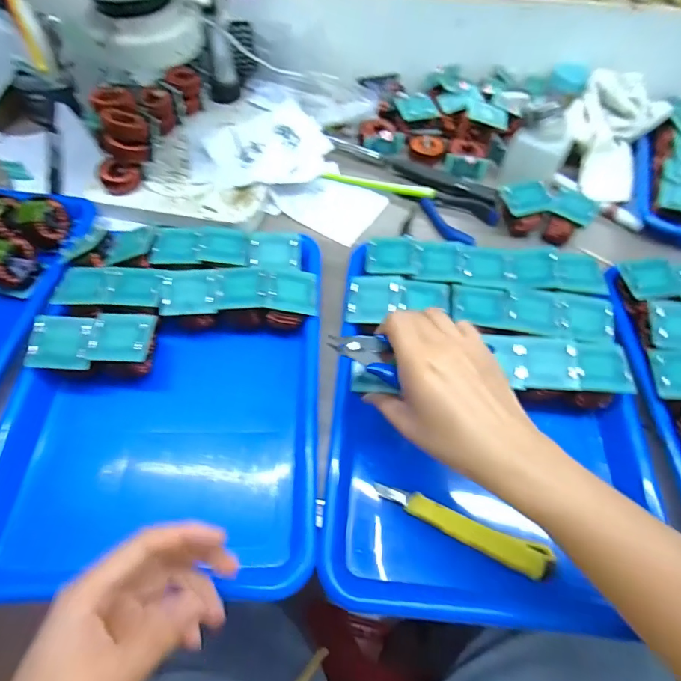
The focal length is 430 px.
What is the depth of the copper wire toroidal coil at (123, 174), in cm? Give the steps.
Edges: (97, 176), (143, 176)
Actual size parallel to the image plane ≈ 5.1 cm
Size in the image = 143 − 97 = 46 px
Distance = focal length × actual size ÷ size in the image = 430 × 5.1 ÷ 46 = 47.7 cm
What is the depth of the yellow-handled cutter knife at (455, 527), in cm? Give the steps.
Edges: (375, 484), (551, 569)
Actual size parallel to the image plane ≈ 14.8 cm
Size in the image = √((551 − 375)² + (569 − 484)²) = 195 px
Distance = focal length × actual size ÷ size in the image = 430 × 14.8 ÷ 195 = 32.6 cm
